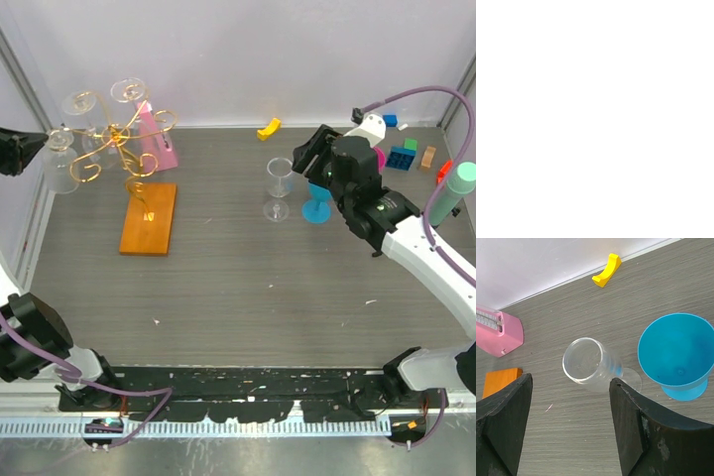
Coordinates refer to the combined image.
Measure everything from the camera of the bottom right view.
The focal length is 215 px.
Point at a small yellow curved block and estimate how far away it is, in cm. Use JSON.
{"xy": [606, 271], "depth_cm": 50.8}
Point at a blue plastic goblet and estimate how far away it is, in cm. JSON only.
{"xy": [680, 349], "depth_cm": 30.2}
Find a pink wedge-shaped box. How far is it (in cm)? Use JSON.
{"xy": [486, 327], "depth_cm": 52.7}
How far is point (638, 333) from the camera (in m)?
0.437
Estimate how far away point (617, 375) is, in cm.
30.3
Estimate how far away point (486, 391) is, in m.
0.582
